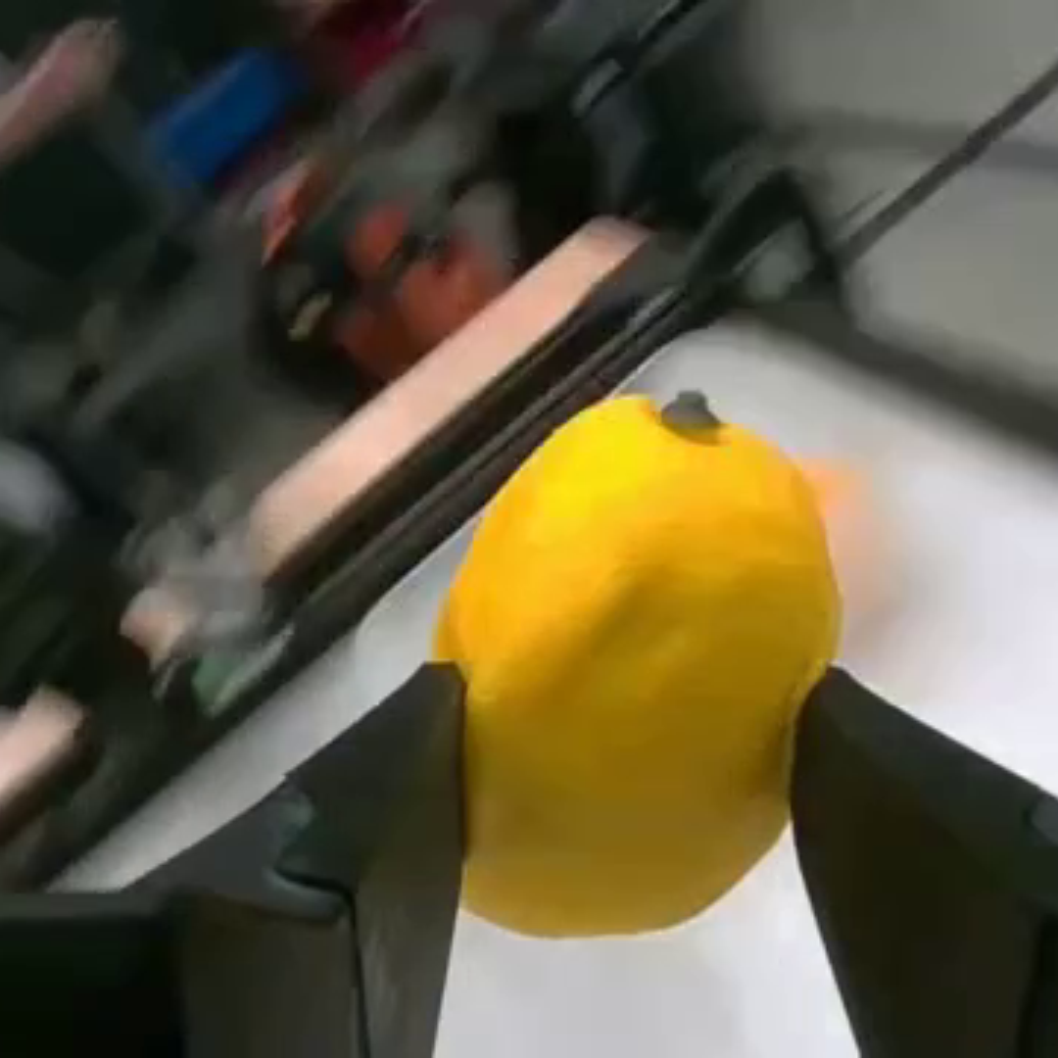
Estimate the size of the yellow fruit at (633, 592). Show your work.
True size: about 6.2 cm
Edges: (610, 399), (673, 925)
Apparent size = sqrt((673 - 610)^2 + (925 - 399)^2) = 530 px
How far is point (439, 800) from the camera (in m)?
0.08
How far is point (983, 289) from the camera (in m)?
1.71
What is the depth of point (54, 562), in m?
0.40
